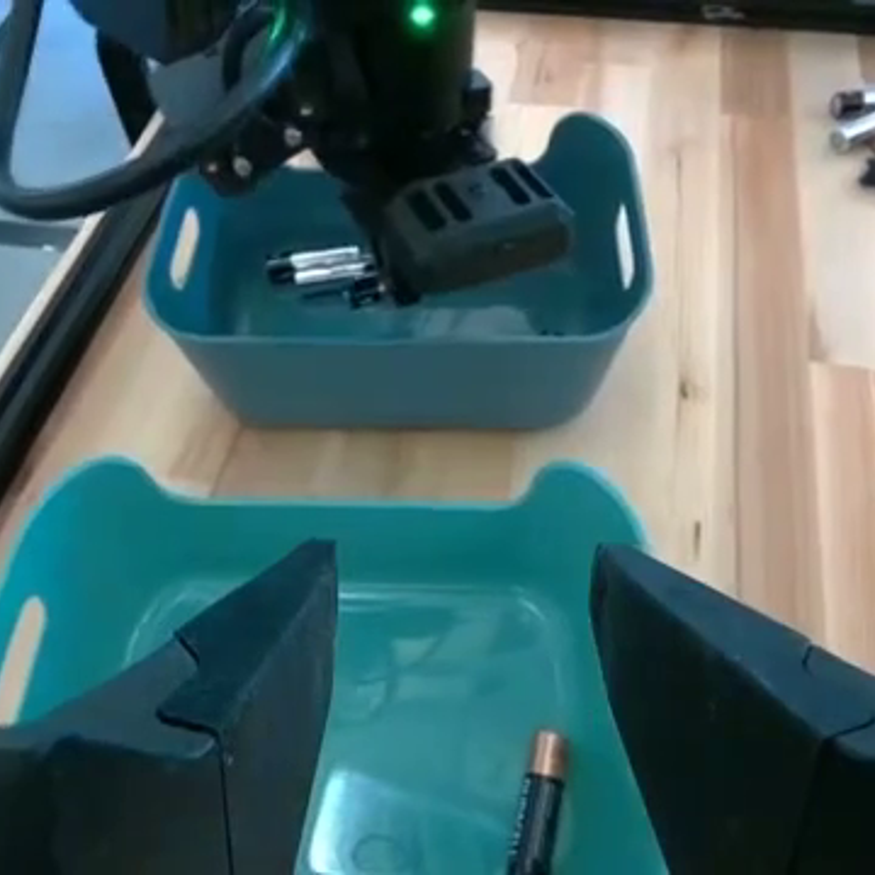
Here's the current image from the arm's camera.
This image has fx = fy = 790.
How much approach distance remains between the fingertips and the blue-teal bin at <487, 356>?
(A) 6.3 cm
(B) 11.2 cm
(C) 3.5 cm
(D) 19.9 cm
D
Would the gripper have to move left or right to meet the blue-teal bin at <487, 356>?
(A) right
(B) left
A
